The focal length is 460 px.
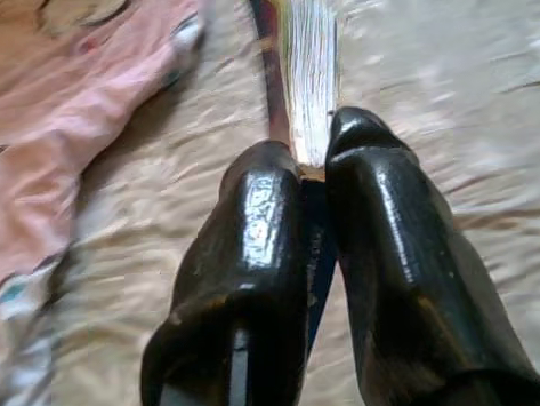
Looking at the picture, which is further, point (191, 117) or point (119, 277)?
point (191, 117)

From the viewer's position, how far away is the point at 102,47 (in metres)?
0.791

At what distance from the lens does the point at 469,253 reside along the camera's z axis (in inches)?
2.98

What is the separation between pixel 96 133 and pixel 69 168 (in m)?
0.066

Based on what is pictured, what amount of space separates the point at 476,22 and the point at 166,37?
49.9 centimetres

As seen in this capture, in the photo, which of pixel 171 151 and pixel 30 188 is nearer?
pixel 30 188

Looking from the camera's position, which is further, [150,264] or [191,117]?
[191,117]

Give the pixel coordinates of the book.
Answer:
(297, 71)

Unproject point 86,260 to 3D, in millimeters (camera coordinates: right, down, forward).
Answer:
(-207, 65, 529)

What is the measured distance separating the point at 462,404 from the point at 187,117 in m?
0.647

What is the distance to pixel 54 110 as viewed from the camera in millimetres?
685

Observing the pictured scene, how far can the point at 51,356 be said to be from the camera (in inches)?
17.91

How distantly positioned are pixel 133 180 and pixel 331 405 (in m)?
0.382

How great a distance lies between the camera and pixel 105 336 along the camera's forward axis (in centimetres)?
46.2

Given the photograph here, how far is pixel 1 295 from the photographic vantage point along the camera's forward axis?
0.463 meters

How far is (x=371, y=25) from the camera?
2.477ft

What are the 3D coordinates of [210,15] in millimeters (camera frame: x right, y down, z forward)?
(-110, -347, 863)

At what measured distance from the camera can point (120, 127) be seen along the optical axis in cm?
62.7
